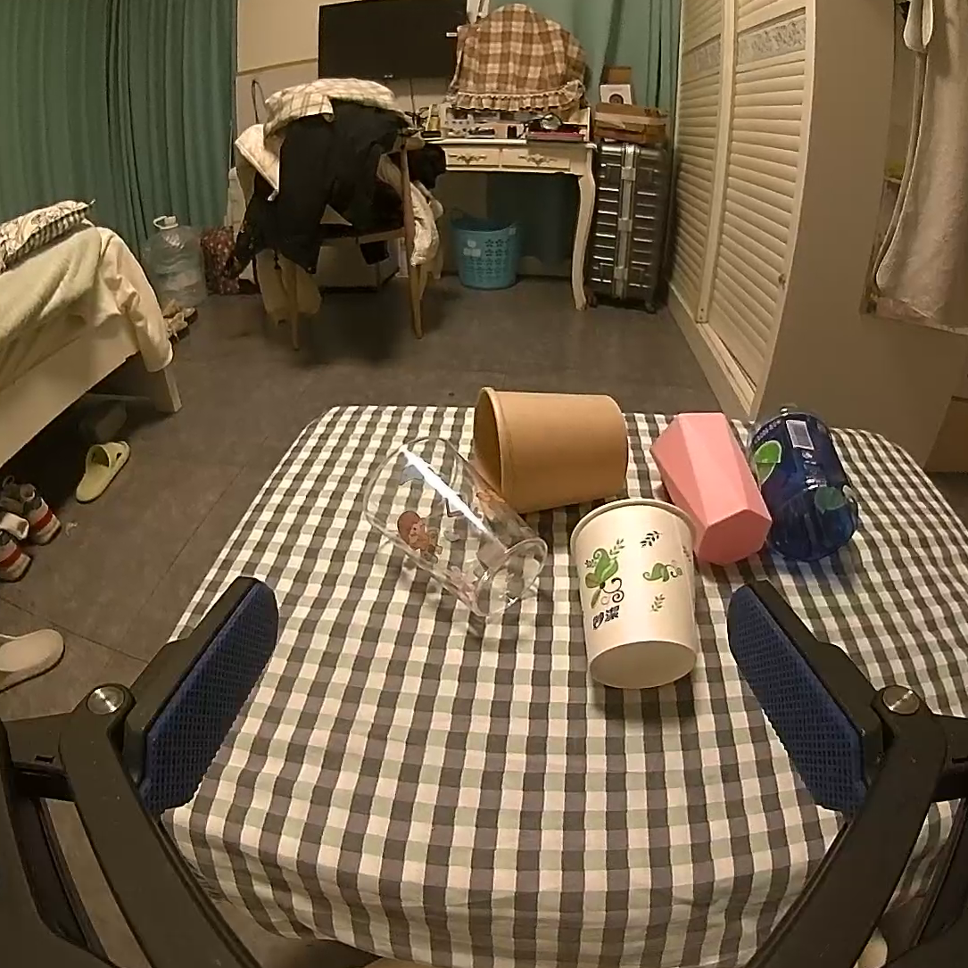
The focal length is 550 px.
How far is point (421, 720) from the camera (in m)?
0.241
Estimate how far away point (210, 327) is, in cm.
209.1
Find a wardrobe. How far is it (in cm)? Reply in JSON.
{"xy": [773, 175], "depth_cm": 122.5}
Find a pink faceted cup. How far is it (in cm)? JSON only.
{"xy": [710, 485], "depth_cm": 32.9}
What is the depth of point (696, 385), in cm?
171.6
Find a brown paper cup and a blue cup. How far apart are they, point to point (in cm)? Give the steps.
Brown paper cup: pixel (554, 446), depth ≈ 34.0 cm
Blue cup: pixel (802, 485), depth ≈ 31.0 cm
Difference across the image ≈ 16.0 cm
Depth difference = 34.0 − 31.0 = 3.0 cm
Distance = √(difference across the image² + depth difference²) = √(16.0² + 3.0²) = 16.3 cm
